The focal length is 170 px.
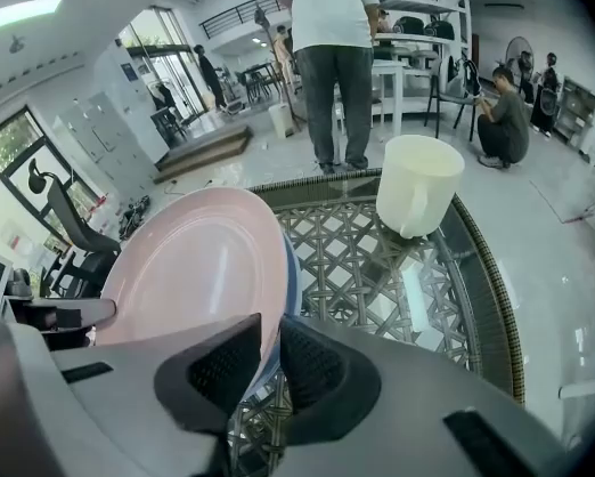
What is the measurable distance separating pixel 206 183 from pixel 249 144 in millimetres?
851

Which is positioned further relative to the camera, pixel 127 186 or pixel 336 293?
pixel 127 186

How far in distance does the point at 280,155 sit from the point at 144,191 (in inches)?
88.70

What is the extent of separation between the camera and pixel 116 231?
154.7 cm

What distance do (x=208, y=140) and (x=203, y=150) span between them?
178 millimetres

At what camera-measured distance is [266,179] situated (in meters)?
1.511

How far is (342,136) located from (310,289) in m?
1.939

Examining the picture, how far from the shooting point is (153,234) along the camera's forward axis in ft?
0.516

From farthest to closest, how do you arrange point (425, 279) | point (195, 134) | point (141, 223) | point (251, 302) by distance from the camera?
1. point (195, 134)
2. point (141, 223)
3. point (425, 279)
4. point (251, 302)

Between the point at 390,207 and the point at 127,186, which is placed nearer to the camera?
the point at 390,207

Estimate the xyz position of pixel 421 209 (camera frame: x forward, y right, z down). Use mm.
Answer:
(152, 122, -27)

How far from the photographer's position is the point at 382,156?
53.30 inches

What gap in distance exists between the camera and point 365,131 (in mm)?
983

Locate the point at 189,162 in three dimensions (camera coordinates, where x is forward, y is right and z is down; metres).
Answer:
(2.103, -1.568, -1.128)

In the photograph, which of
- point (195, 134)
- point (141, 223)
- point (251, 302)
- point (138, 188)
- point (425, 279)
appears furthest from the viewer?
point (195, 134)

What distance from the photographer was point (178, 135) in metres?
2.947

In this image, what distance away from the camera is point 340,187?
0.281 m

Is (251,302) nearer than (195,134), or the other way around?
(251,302)

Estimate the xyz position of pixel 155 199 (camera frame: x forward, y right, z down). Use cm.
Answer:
(191.3, -199.3, -55.4)

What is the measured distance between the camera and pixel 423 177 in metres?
0.132

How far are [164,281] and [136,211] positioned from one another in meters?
2.401

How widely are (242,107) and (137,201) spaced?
2472 mm

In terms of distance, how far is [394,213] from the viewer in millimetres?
178
